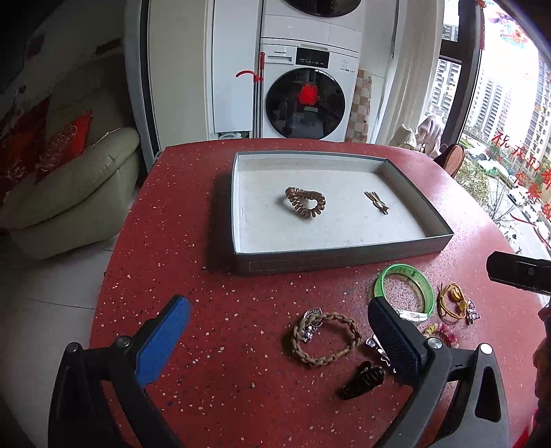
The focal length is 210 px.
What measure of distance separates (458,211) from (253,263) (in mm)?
439

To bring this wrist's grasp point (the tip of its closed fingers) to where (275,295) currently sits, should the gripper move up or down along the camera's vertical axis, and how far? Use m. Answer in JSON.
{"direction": "down", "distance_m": 0.022}

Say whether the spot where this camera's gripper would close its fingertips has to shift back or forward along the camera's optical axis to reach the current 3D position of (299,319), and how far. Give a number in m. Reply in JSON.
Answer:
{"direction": "forward", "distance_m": 0.050}

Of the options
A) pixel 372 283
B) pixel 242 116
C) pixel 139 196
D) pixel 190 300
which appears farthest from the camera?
pixel 242 116

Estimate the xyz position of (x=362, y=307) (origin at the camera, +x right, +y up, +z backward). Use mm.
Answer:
(84, -71, -190)

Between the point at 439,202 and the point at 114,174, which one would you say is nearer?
the point at 439,202

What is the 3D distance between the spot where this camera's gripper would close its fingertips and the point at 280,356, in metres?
0.070

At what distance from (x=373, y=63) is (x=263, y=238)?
1587 millimetres

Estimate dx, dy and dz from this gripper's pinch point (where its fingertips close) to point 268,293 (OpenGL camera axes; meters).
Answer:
(-0.009, -0.020, -0.067)

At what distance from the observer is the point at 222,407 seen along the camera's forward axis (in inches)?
4.77

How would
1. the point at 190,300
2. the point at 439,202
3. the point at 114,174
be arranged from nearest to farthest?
the point at 190,300 → the point at 439,202 → the point at 114,174

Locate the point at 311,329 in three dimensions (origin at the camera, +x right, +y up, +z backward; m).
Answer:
(0.029, -0.080, -0.167)

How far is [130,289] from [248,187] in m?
0.216

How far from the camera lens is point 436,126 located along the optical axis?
27.76 inches

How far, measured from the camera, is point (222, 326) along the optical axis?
171 mm

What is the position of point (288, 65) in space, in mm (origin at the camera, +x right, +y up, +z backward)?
(57, 939, -902)

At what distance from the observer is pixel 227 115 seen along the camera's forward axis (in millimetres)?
1112

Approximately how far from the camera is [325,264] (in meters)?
0.210

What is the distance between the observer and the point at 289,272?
0.703ft

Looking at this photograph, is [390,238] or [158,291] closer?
[158,291]

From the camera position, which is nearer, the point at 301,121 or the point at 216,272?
the point at 216,272

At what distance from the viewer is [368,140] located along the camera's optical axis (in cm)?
139.7

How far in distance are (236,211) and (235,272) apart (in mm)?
79

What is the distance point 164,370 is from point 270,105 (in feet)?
4.195

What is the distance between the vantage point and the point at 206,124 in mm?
855

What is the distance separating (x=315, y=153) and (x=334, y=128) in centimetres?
109.2

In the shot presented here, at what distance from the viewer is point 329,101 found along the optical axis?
3.582 ft
